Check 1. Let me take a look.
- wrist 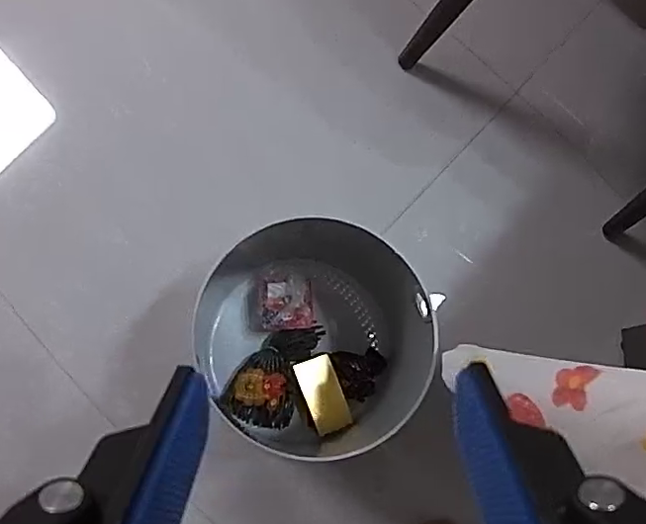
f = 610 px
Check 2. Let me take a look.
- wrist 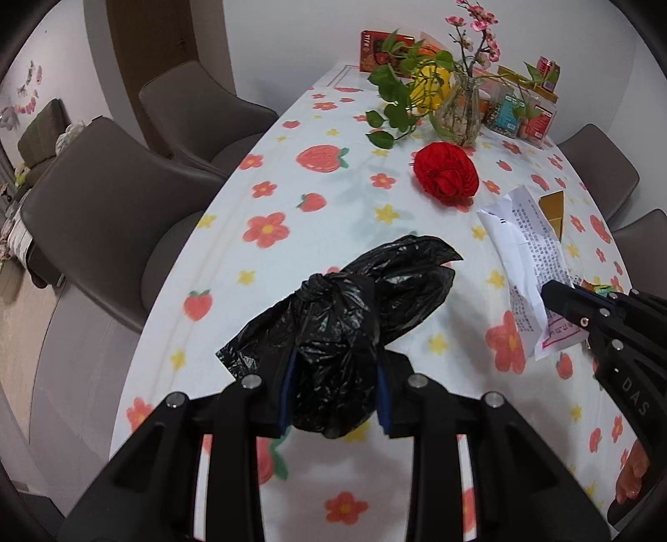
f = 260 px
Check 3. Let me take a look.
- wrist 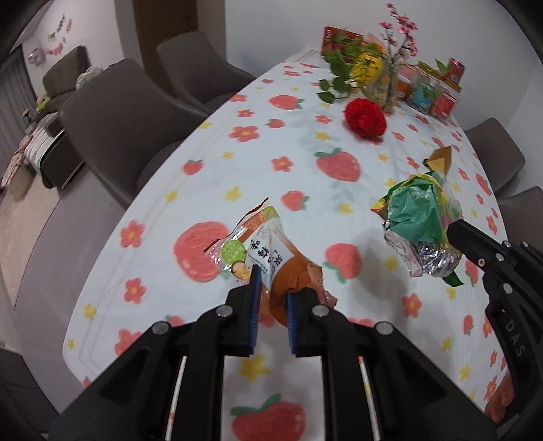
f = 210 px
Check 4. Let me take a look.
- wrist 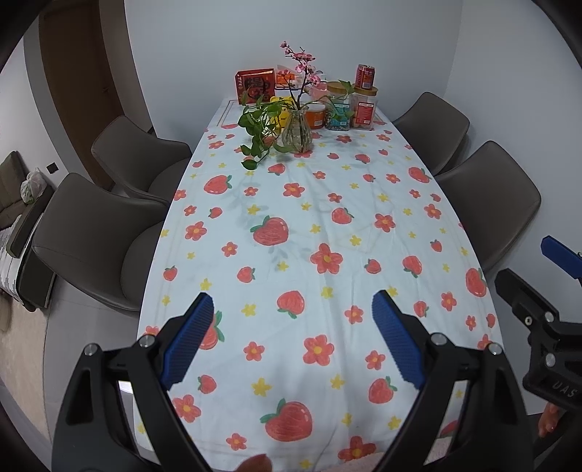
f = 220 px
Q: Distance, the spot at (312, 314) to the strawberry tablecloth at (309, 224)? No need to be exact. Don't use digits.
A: Twenty centimetres.
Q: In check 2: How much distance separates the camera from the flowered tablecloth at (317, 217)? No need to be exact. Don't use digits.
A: Thirty centimetres.
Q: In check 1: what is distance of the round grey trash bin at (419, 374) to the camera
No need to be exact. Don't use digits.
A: Fifty-seven centimetres.
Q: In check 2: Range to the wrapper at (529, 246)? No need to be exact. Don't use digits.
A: Thirteen centimetres.
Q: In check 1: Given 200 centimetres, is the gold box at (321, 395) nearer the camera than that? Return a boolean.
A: True
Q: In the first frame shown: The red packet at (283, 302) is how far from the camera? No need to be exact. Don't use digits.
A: Seventy-four centimetres.
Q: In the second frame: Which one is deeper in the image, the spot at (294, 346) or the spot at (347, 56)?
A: The spot at (347, 56).
